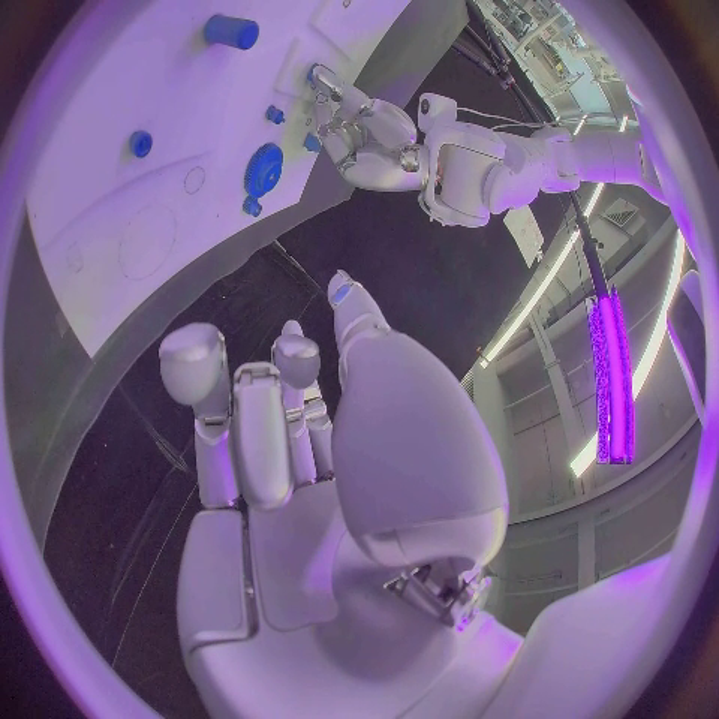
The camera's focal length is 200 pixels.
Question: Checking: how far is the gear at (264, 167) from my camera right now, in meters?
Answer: 0.184 m or so.

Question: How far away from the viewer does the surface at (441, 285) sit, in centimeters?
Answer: Around 95.6 cm.

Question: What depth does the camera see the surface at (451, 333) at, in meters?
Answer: The depth is 1.026 m.

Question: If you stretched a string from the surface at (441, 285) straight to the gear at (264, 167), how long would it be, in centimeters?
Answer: About 95.8 cm apart.

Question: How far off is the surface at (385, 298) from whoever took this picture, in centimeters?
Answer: Approximately 99.7 cm.

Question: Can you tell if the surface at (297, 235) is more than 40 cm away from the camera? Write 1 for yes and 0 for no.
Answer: 1

